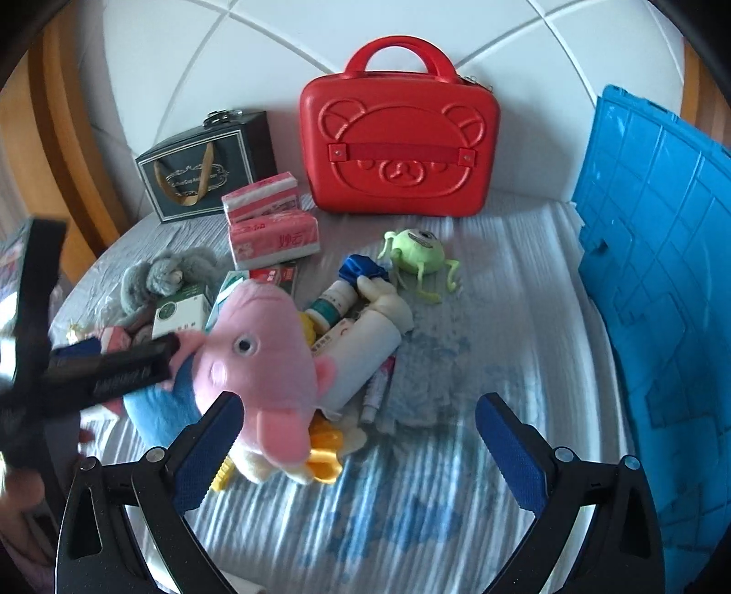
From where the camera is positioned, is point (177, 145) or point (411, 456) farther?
point (177, 145)

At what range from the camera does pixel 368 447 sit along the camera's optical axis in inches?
8.51

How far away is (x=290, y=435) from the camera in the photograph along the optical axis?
0.147 m

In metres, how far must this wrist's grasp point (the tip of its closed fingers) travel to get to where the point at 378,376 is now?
0.131

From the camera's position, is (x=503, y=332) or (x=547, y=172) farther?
(x=547, y=172)

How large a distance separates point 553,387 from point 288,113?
1.968ft

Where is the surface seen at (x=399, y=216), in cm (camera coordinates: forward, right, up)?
(43.1, 5.9, 14.7)

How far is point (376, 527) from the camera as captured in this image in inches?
6.82

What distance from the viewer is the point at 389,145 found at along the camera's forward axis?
33.1 cm

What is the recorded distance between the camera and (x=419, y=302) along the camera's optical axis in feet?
1.043

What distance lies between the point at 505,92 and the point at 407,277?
40.2 centimetres

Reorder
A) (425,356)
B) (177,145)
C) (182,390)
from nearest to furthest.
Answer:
1. (182,390)
2. (425,356)
3. (177,145)

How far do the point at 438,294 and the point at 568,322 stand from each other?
0.184 m

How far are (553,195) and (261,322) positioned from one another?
0.620 m

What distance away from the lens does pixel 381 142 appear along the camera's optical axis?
1.079 ft

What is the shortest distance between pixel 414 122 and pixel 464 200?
0.478 ft

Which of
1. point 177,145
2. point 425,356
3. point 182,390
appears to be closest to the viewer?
point 182,390

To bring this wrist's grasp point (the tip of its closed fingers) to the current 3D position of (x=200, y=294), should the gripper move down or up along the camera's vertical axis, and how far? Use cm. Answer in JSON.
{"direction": "up", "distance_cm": 5.3}

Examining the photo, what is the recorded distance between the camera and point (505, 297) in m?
0.324

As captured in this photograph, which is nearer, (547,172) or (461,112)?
(461,112)

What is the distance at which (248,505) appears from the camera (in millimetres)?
179

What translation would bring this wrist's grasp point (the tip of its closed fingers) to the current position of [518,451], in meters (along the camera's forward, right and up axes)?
(-0.058, 0.049, -0.009)

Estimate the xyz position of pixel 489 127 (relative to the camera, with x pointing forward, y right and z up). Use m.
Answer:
(0.290, 0.170, 0.242)

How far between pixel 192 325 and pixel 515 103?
61.9 centimetres

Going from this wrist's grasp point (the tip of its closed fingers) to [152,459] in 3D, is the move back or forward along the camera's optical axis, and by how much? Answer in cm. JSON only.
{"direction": "back", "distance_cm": 7.2}

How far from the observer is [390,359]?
0.270 metres

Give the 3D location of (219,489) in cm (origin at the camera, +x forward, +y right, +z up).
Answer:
(18.6, -12.6, -16.0)
